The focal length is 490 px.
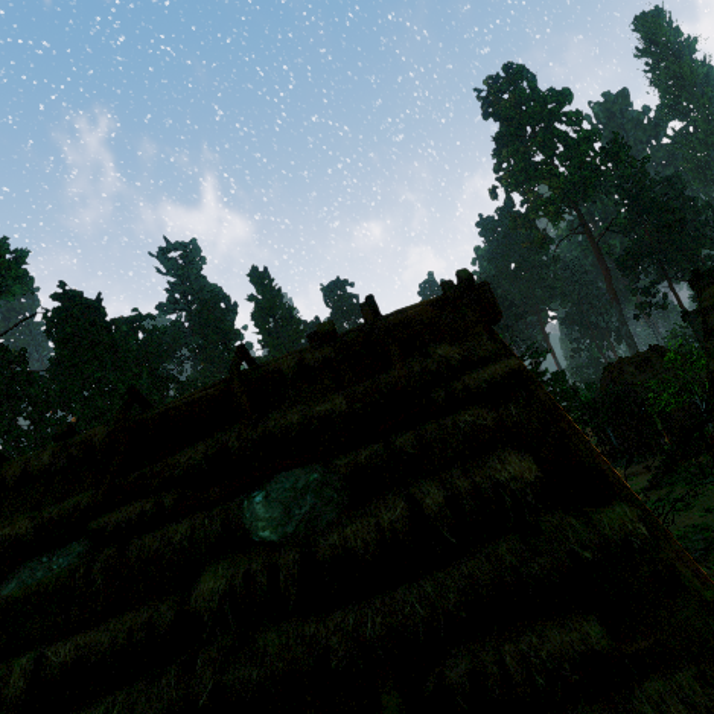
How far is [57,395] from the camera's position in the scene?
160ft

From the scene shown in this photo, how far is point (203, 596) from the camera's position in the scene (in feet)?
13.5

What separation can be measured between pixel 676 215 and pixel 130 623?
75.1 metres

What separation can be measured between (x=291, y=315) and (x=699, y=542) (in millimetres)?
57452

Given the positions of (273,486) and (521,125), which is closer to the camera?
(273,486)

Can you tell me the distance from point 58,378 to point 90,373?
106 inches

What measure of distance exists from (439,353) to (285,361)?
7.20 feet

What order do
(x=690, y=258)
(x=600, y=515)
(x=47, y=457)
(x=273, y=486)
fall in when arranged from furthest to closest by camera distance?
(x=690, y=258) > (x=47, y=457) > (x=273, y=486) > (x=600, y=515)

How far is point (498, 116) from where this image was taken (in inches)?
2895

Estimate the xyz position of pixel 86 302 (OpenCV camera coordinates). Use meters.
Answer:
(-25.42, -5.15, 47.59)

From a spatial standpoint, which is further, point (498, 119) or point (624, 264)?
point (498, 119)

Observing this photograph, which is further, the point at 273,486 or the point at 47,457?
the point at 47,457

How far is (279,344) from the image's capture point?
65.9 meters

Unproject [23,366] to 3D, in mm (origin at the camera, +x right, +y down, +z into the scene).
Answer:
(-27749, 784, 42391)

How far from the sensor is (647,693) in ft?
8.21

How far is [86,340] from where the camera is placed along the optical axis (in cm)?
4759

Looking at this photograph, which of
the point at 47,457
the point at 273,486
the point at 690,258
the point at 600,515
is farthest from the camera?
the point at 690,258

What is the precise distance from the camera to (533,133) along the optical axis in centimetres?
7331

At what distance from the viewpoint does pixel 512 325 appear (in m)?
73.5

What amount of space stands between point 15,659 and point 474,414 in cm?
456

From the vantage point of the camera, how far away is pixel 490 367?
5.13 meters

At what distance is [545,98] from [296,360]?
76.9 metres

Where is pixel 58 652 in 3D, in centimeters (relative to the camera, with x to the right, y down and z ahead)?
(-250, 249, 421)
